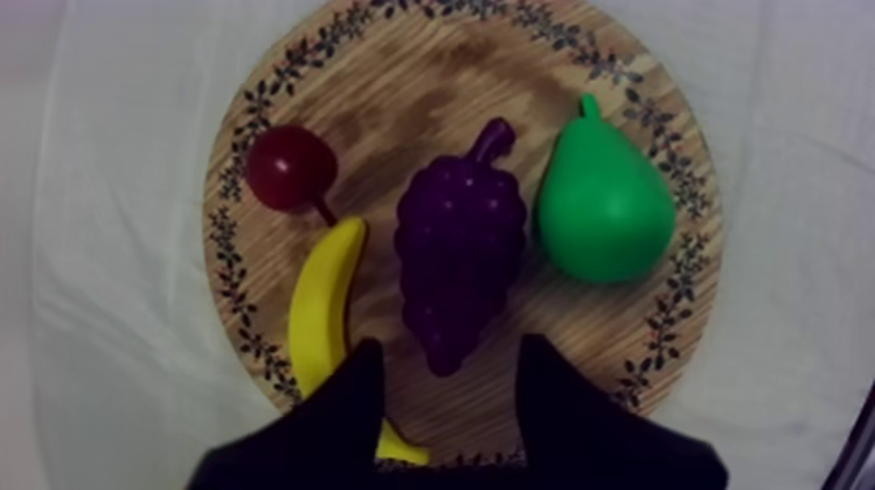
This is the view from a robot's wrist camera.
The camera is 29 centimetres above the table.
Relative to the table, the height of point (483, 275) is 5 centimetres.
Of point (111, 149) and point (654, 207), point (654, 207) is higher.
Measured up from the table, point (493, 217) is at 5 centimetres.
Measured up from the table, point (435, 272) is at 5 centimetres.
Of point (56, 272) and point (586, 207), point (56, 272) is lower.
